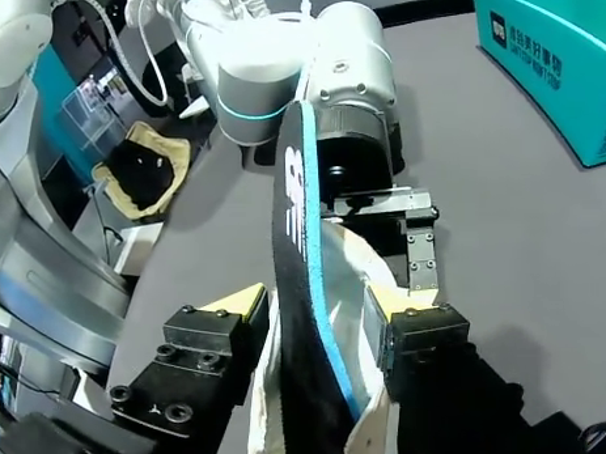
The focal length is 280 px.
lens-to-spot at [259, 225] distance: 0.343 meters
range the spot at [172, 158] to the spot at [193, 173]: 1.367 meters
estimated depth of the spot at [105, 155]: 1.628 meters
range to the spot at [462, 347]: 0.073 meters
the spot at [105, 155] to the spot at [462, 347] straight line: 2.237 meters
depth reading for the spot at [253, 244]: 0.330 meters
